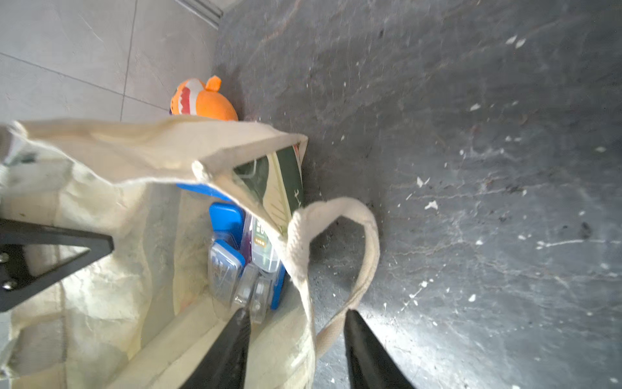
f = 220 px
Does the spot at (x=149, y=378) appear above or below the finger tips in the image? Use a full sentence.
The spot at (x=149, y=378) appears below the finger tips in the image.
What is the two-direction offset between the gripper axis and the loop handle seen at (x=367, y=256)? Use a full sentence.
To line the gripper up with the loop handle seen at (x=367, y=256) in its own frame, it should move 6.9 cm to the right and 6.9 cm down.
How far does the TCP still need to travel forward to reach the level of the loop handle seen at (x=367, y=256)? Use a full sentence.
In the pointing direction, the distance still to close between the jaws and the loop handle seen at (x=367, y=256) is 11.7 cm.
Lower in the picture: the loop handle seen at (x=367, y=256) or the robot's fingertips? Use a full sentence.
The robot's fingertips are lower in the picture.
